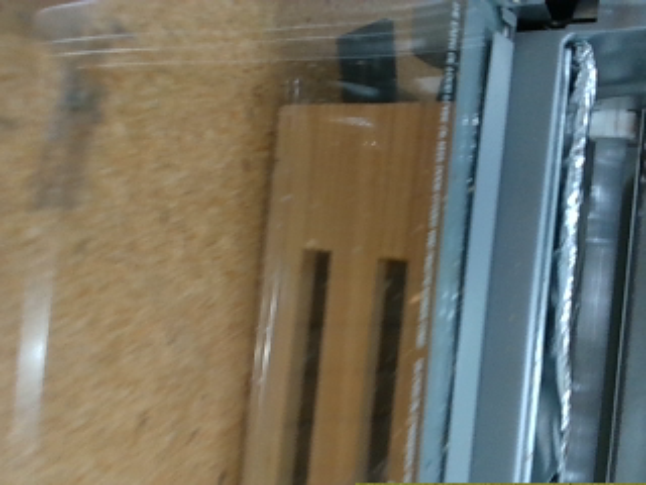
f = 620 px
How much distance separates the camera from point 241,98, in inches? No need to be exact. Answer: 7
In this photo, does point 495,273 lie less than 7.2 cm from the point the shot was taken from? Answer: No.
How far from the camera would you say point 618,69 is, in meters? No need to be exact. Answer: 0.19
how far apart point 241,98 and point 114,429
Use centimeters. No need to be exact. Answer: 9
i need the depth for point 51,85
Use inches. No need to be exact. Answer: 5
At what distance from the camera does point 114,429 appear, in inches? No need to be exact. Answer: 6
